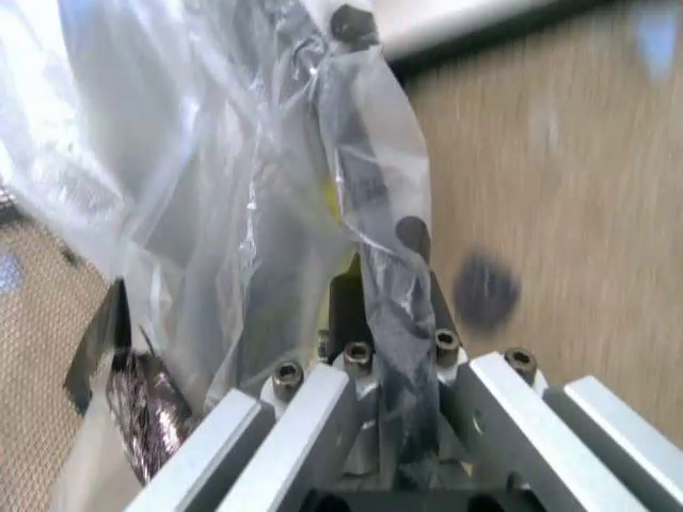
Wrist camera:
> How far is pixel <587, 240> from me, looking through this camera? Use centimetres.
Approx. 32.6 centimetres.
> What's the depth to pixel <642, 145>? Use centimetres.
Approx. 33.1 centimetres.
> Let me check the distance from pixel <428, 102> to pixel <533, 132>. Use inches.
Approx. 4.7 inches.
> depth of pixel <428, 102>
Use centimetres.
Approx. 41.7 centimetres.
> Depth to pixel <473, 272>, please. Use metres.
Approx. 0.352 metres.
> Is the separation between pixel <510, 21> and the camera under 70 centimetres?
Yes.
